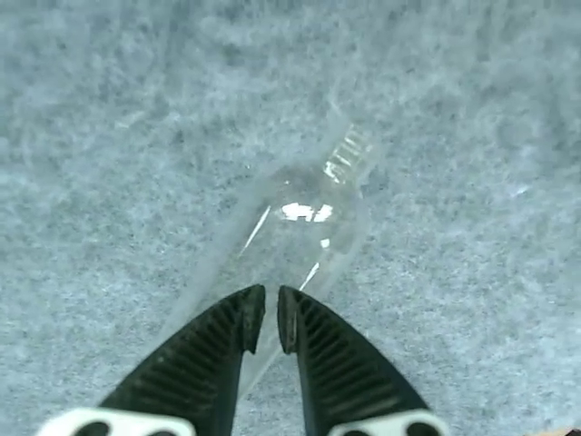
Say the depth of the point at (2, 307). 13.7cm
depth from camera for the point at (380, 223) 13.7cm
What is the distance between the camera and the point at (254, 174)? 12.3cm
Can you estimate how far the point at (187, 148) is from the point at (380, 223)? 6.6cm
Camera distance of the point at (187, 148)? 11.7cm
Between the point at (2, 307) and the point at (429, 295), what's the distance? 15.1cm
